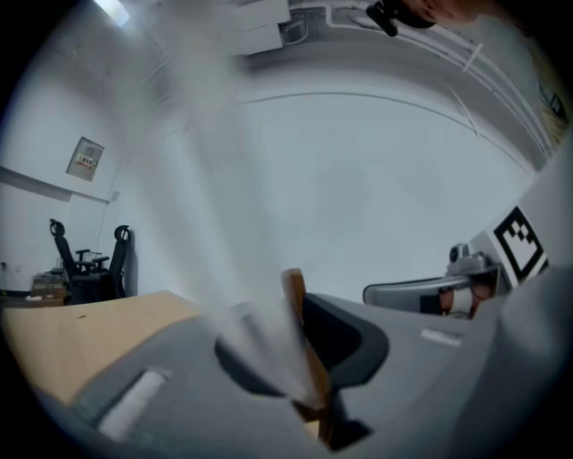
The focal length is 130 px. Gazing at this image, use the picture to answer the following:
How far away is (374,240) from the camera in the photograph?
1.732 feet

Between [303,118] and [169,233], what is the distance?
1117mm

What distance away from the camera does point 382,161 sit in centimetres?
55.6

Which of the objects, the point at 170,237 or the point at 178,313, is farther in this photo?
the point at 170,237

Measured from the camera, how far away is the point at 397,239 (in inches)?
20.05

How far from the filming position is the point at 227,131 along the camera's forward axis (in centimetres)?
75.5

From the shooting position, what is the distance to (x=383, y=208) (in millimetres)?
535

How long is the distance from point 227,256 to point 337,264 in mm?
517

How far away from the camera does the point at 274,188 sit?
24.88 inches

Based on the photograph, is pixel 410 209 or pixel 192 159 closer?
pixel 410 209

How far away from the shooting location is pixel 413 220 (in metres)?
0.503

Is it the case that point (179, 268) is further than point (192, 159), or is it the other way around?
point (192, 159)

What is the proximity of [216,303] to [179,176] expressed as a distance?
2.956 ft

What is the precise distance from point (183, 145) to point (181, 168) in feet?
0.832

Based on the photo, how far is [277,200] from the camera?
621 mm

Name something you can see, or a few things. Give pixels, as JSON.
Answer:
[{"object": "blurred clear sheet", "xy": [255, 337]}]

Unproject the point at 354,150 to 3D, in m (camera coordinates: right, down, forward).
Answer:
(0.319, -0.390, 0.587)

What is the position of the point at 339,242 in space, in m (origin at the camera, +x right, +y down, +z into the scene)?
(0.205, 0.062, 0.551)
